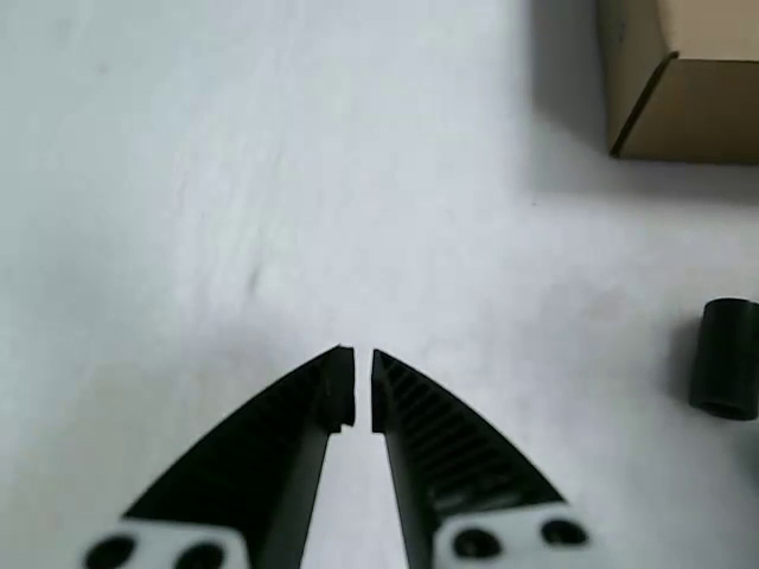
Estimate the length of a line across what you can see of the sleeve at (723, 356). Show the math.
Real size ≈ 3.6 cm
Edge pixels: (723, 298), (723, 417)
Size in pixels = 417 - 298 = 119 px
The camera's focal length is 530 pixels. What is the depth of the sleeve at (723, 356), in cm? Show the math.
Distance = focal length × real size / size in pixels = 530 × 3.6 / 119 = 16.0 cm
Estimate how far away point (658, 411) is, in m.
0.167
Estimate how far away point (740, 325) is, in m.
0.160
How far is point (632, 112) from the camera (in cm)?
18.5
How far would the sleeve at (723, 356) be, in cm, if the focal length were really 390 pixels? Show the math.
Distance = focal length × real size / size in pixels = 390 × 3.6 / 119 = 11.8 cm
